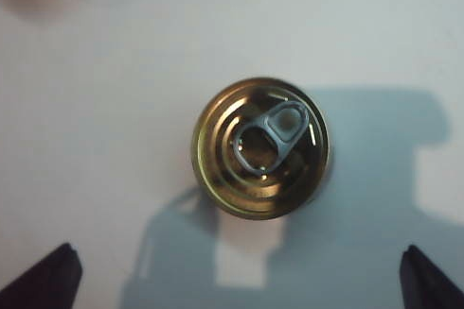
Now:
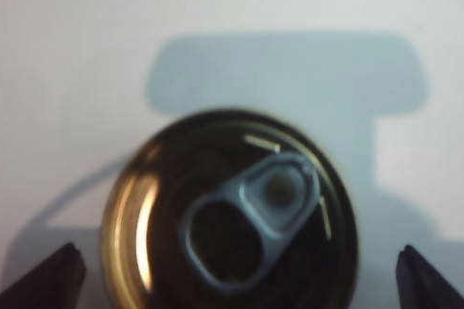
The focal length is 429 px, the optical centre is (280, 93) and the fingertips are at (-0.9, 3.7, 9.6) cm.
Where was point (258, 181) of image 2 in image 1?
[275, 116]
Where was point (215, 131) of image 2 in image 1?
[252, 91]
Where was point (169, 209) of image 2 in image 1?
[229, 135]
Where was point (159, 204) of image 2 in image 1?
[224, 131]
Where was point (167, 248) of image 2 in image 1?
[227, 153]
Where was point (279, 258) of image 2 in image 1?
[287, 156]
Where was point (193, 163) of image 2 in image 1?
[241, 108]
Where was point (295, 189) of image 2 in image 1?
[296, 120]
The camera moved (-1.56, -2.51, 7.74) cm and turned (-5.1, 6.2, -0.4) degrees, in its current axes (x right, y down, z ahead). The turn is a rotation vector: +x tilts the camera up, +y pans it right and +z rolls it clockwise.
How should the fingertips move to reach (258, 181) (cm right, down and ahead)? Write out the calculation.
In image 1: (275, 116)
Lens distortion: small
Without the rotation = (275, 116) rotated by (5.1, -6.2, 0.4) degrees = (228, 78)
Disparity in y = 78 - 181 = -103 px
Pixels from centre = 78 - 93 = -15 px
Depth = (focal length * move down - pixels from centre * move ahead) / disparity = (429 * (-2.51) - (-15) * 7.74) / (-103) = (-1076.79 - (-116.1)) / (-103) = -960.69 / (-103) = 9.3 cm
Right of the camera = (x - centre x) * depth / focal length = (258 - 280) * 9.3 / 429 = -0.5 cm
Down from the camera = (y - centre y) * depth / focal length = (181 - 93) * 9.3 / 429 = 1.9 cm
From the fingertips = (right, down, depth) - fingertips = (-0.5, 1.9, 9.3) - (-0.9, 3.7, 9.6) = (0.4, -1.8, -0.3) cm
Between the fingers? maybe
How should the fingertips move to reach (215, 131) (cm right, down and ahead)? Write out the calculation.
In image 1: (252, 91)
Lens distortion: small
Without the rotation = (252, 91) rotated by (5.1, -6.2, 0.4) degrees = (205, 52)
Disparity in y = 52 - 131 = -79 px
Pixels from centre = 52 - 93 = -41 px
Depth = (focal length * move down - pixels from centre * move ahead) / disparity = (429 * (-2.51) - (-41) * 7.74) / (-79) = (-1076.79 - (-317.34)) / (-79) = -759.45 / (-79) = 9.6 cm
Right of the camera = (x - centre x) * depth / focal length = (215 - 280) * 9.6 / 429 = -1.5 cm
Down from the camera = (y - centre y) * depth / focal length = (131 - 93) * 9.6 / 429 = 0.9 cm
From the fingertips = (right, down, depth) - fingertips = (-1.5, 0.9, 9.6) - (-0.9, 3.7, 9.6) = (-0.6, -2.8, 0.0) cm
Between the fingers? no
